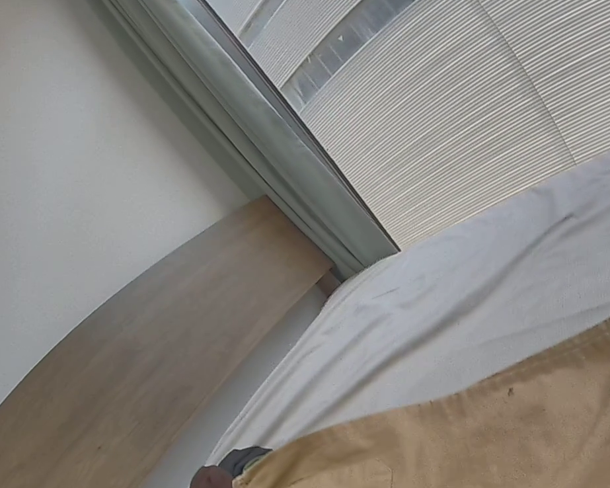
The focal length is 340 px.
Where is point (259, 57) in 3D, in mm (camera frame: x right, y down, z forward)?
(-210, -724, 1376)

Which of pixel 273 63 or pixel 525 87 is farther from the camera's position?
pixel 273 63

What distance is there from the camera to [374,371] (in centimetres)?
50.9

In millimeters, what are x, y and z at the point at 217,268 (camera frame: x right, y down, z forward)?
(-283, 72, 1162)

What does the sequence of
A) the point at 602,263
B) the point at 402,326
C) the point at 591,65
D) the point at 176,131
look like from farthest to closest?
1. the point at 176,131
2. the point at 591,65
3. the point at 402,326
4. the point at 602,263

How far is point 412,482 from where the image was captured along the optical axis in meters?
0.224

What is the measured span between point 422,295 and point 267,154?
2.707 feet

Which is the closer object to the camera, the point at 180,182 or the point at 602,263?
the point at 602,263

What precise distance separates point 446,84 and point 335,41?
41.6cm

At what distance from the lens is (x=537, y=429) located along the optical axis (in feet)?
0.604

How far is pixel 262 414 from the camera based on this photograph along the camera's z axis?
75.4 centimetres

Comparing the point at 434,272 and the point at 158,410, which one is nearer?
the point at 434,272

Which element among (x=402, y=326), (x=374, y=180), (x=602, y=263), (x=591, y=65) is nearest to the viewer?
(x=602, y=263)

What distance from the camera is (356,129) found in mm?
1246

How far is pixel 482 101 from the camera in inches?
37.25

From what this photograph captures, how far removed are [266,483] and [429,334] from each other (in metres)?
0.312

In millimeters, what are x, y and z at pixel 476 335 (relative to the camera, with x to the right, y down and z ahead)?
(214, 111, 387)

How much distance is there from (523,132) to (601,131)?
0.749ft

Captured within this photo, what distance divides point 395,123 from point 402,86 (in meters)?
0.124

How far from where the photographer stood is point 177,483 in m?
0.784

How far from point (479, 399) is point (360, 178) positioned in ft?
3.665

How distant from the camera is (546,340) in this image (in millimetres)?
279

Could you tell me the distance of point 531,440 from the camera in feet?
0.596
